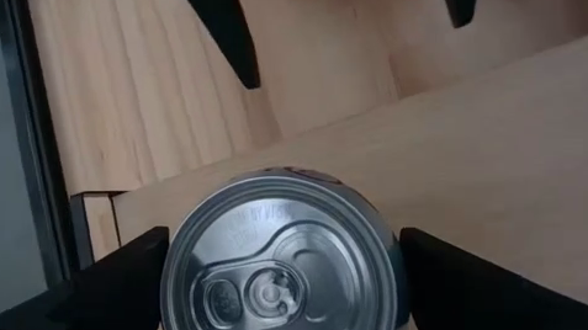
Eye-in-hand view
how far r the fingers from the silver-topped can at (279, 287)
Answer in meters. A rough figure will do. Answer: The fingertips are 0.03 m from the silver-topped can at (279, 287).
